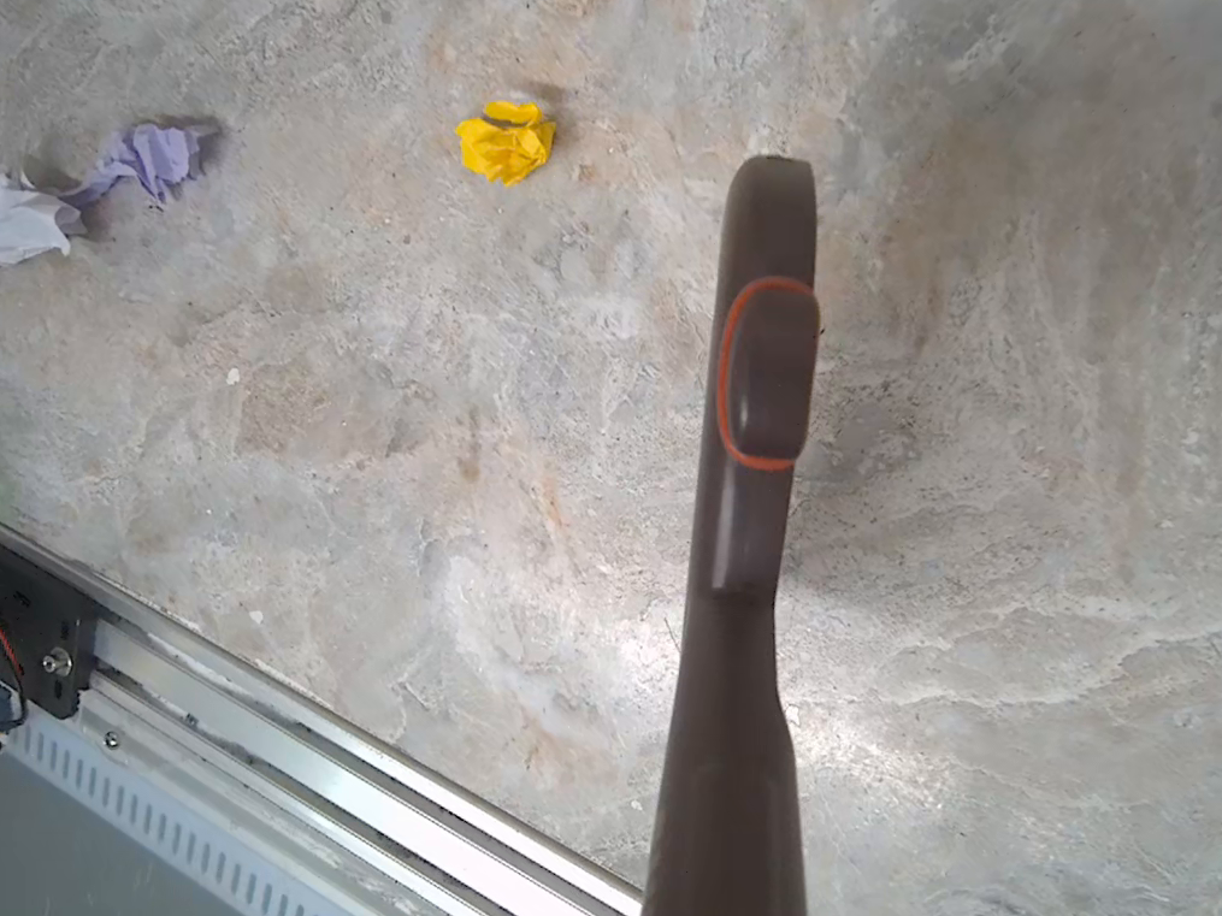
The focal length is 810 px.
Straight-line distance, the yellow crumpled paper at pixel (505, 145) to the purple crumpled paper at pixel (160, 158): 7 inches.
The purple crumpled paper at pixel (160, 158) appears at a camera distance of 14 inches.
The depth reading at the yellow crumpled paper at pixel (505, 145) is 12 inches.
